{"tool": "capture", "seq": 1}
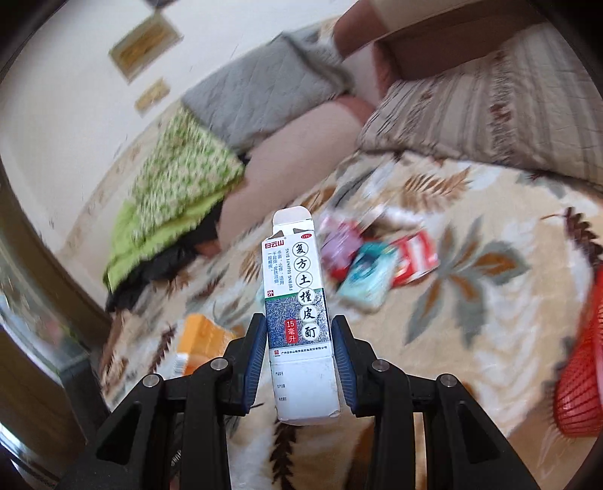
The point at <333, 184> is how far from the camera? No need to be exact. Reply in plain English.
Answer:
Maybe 59 cm.
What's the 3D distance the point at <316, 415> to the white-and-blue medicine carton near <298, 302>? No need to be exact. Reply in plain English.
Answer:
The distance is about 6 cm.
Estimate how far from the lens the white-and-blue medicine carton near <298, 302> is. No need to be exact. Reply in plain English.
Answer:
Looks like 12 cm.
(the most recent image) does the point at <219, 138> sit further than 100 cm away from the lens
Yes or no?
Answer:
no
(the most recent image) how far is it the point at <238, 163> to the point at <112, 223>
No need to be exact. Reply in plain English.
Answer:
The distance is about 81 cm.
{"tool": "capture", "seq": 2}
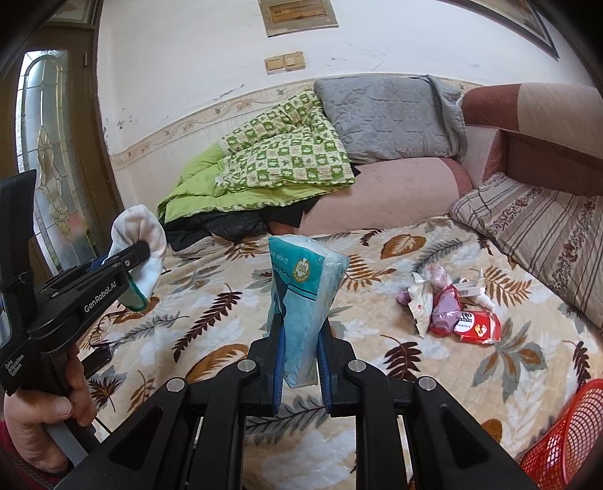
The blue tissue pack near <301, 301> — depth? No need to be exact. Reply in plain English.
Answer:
I'd say 10 cm.
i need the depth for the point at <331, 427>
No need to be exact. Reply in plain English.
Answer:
23 cm, roughly.
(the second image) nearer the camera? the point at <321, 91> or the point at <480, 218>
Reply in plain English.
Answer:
The point at <480, 218> is closest.
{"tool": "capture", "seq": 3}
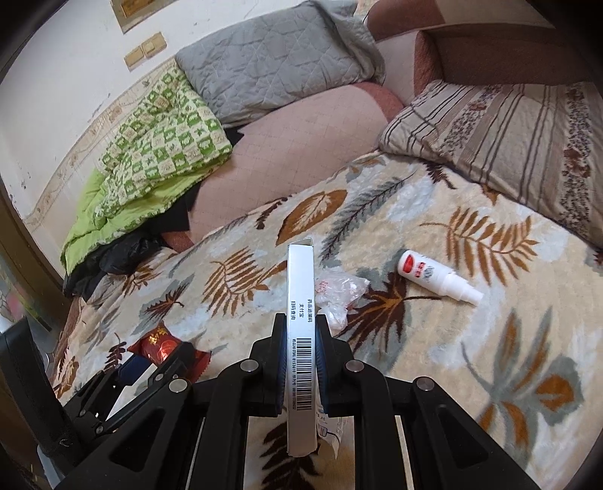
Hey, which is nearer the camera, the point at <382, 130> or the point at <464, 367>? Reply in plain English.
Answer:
The point at <464, 367>, by the look of it.
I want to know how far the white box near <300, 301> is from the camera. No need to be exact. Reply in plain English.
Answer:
About 11 cm from the camera.
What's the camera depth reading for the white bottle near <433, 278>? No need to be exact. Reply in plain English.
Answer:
It's about 20 cm away.
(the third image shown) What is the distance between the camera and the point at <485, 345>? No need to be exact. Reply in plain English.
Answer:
It's about 14 cm away.
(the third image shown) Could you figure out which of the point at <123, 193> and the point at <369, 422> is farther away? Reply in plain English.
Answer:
The point at <123, 193> is farther.
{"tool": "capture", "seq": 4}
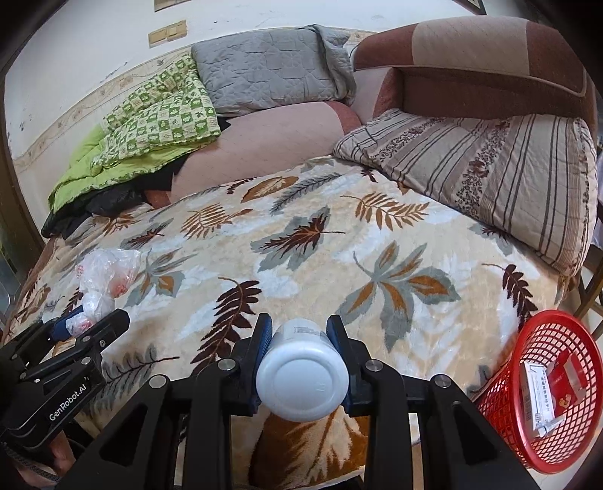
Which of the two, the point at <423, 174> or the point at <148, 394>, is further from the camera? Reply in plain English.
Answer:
The point at <423, 174>.
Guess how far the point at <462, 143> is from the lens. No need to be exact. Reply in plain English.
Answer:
It's 40 cm away.
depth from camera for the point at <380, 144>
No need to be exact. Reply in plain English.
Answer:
It's about 55 cm away.
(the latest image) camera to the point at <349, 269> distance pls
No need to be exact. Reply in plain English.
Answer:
Maybe 29 cm.
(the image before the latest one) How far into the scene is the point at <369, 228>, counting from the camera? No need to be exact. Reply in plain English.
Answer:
Roughly 32 cm.
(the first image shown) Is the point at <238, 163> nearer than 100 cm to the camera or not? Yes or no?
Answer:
yes
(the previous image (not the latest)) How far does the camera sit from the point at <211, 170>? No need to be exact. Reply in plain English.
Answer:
I'd say 52 cm.
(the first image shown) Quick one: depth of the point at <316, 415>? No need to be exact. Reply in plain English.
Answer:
Looks like 9 cm.
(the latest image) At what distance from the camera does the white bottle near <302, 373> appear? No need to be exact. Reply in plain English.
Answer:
The depth is 7 cm.
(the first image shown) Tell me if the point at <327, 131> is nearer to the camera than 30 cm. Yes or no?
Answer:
no
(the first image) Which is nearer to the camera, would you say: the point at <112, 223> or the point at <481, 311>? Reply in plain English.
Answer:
Going with the point at <481, 311>.
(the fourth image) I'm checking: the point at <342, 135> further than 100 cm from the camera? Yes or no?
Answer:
no
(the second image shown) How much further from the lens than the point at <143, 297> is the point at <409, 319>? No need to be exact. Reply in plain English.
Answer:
20 cm farther.
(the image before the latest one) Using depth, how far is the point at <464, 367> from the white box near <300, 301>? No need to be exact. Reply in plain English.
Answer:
I get 15 cm.
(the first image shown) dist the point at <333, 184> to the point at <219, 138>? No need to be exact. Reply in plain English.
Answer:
~43 cm
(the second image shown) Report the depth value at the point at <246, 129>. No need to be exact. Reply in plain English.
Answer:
It's 80 cm away.
